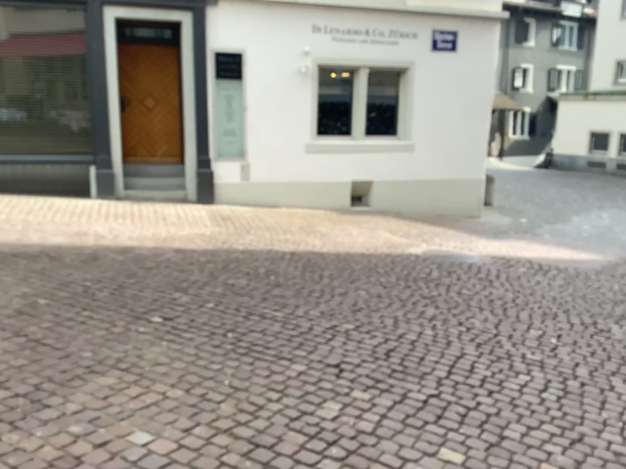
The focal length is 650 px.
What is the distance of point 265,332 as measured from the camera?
4.33 metres

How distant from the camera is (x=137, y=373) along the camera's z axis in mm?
3420

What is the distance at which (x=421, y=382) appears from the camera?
12.3ft

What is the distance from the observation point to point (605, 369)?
14.1 feet

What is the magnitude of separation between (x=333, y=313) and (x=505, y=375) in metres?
1.42

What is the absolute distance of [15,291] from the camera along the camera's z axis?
484cm

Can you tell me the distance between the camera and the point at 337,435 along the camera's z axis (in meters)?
2.94

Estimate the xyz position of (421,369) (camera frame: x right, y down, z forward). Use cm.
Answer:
(66, 82, 395)

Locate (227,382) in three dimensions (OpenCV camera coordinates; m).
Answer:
(-0.45, 0.78, 3.41)

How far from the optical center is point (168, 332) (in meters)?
4.15

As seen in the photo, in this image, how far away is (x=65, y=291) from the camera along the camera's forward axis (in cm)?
493

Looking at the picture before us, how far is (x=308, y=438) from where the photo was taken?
2884mm

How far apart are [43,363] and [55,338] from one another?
44cm

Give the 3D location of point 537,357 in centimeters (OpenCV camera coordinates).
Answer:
(153, 84, 444)
